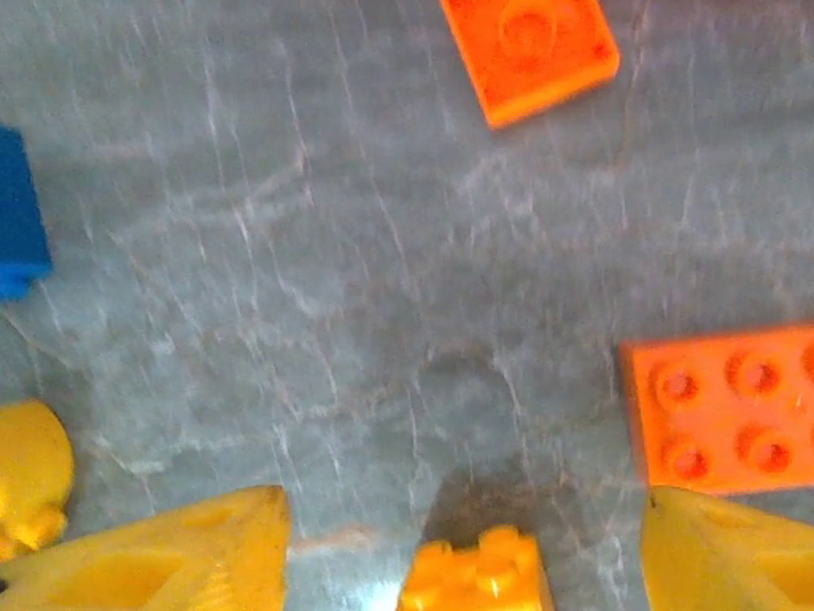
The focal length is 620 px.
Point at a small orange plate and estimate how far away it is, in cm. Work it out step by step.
Location: (527, 27)
Edges: (463, 57), (597, 1)
Span in pixels = √((597 - 463)² + (57 - 1)²) = 145 px
Actual span ≈ 3.1 cm
Depth = focal length × actual span / span in pixels = 620 × 3.1 / 145 = 13.3 cm
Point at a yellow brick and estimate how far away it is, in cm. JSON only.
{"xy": [474, 603], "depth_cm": 12.4}
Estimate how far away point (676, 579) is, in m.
0.080
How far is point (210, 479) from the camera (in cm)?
15.8
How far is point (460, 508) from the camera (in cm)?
15.2
